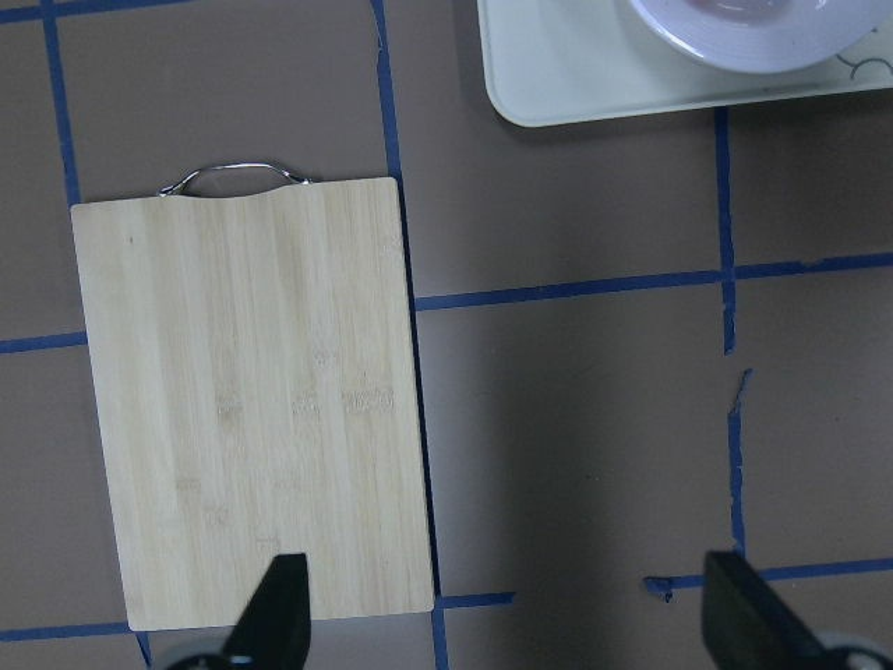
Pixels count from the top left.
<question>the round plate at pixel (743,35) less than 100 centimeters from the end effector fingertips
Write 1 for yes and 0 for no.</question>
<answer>1</answer>
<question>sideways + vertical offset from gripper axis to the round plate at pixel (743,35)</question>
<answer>right by 19.3 centimeters, up by 23.7 centimeters</answer>
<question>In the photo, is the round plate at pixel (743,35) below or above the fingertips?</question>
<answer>above</answer>
